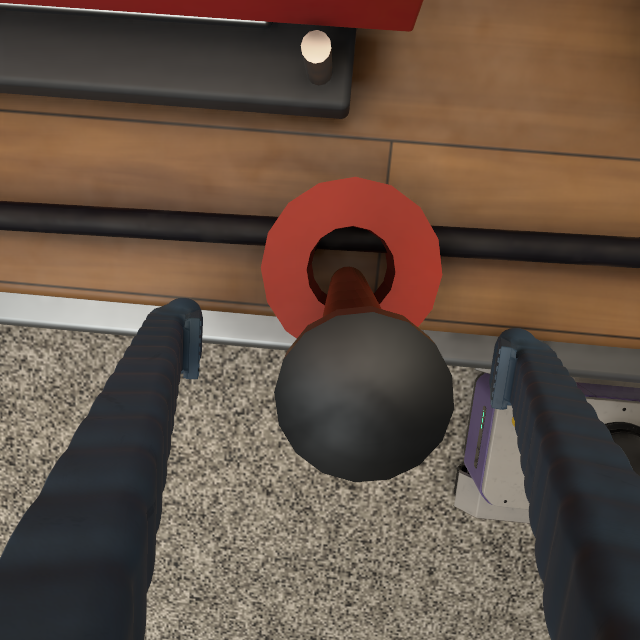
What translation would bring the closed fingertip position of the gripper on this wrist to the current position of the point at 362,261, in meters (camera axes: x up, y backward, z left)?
(0.060, -0.017, -0.013)

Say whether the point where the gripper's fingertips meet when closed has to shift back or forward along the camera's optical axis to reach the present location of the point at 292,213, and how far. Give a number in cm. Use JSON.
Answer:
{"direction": "back", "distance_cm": 3.6}

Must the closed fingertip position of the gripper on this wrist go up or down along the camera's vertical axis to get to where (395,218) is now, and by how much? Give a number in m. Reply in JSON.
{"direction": "up", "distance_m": 0.078}

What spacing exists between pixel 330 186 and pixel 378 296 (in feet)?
0.26

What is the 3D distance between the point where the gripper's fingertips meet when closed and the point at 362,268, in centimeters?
5.9

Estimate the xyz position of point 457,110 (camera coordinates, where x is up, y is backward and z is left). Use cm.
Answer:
(13.9, -29.7, -9.1)

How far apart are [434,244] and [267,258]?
0.330 feet

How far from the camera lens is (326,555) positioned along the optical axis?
1388 millimetres

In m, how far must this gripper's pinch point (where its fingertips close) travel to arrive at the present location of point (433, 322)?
0.07

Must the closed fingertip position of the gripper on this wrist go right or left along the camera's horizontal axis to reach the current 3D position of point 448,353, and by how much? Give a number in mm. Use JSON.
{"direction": "right", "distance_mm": 92}

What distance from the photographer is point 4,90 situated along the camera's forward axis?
0.972 ft

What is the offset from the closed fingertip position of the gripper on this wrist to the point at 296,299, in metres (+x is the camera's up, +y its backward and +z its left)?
(0.031, 0.026, 0.032)

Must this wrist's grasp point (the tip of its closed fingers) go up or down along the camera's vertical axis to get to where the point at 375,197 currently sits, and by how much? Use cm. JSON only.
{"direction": "up", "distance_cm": 9.0}

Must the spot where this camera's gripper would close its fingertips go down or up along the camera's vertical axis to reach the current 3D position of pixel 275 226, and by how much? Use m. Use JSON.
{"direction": "up", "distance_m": 0.074}

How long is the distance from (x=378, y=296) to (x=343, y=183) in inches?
3.06

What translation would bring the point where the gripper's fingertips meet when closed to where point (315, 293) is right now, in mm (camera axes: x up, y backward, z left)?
(35, 19, 20)

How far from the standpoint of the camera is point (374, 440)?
94mm

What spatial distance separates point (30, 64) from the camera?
0.28 meters

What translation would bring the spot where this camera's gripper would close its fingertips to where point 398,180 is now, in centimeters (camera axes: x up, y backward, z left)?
(11.4, -0.5, -3.7)

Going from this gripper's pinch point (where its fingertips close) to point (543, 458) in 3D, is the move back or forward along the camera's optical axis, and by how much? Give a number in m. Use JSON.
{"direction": "back", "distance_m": 0.167}
